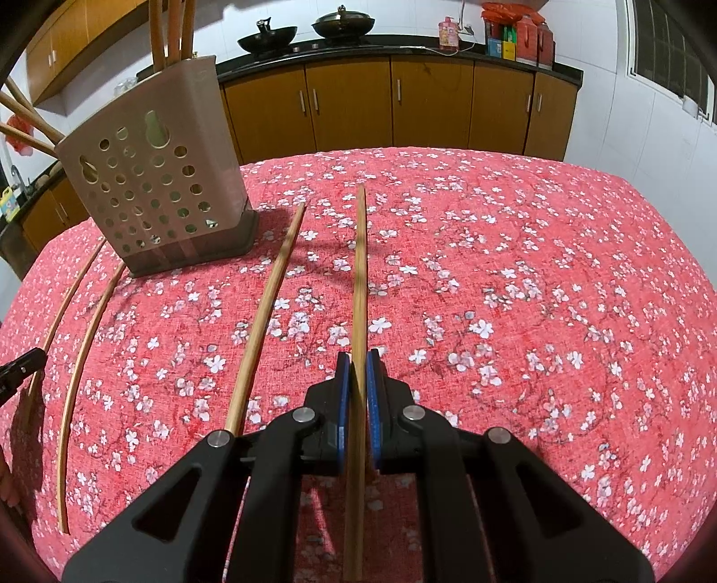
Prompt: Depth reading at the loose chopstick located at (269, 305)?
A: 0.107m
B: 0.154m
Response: B

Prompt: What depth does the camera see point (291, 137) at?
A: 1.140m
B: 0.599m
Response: A

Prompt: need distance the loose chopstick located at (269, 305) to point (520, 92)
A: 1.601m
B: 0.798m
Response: A

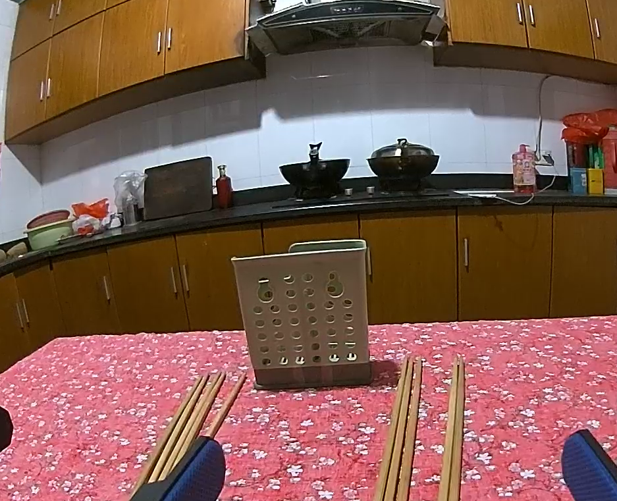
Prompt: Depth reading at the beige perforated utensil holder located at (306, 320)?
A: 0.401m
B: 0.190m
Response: A

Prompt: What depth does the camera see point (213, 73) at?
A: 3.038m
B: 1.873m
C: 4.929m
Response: B

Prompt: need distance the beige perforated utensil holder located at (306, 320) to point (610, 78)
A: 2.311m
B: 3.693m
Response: A

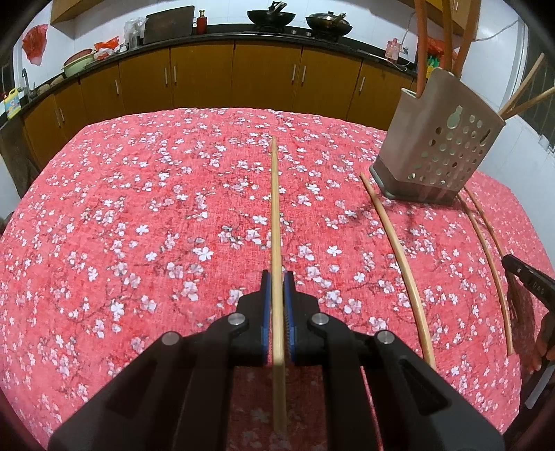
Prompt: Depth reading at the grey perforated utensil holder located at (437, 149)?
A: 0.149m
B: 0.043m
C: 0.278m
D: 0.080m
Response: A

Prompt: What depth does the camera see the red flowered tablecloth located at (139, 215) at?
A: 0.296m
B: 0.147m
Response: B

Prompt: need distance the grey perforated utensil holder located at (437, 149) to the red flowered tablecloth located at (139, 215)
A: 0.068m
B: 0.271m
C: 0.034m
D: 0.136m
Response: B

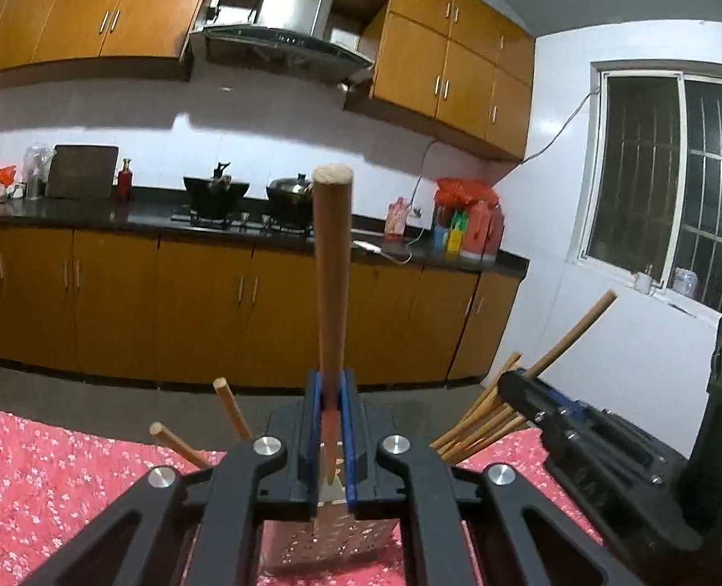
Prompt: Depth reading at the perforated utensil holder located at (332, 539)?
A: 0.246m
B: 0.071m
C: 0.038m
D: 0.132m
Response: A

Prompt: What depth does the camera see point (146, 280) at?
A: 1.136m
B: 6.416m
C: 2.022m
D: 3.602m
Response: A

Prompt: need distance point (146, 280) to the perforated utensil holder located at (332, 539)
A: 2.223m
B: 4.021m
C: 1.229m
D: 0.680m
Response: C

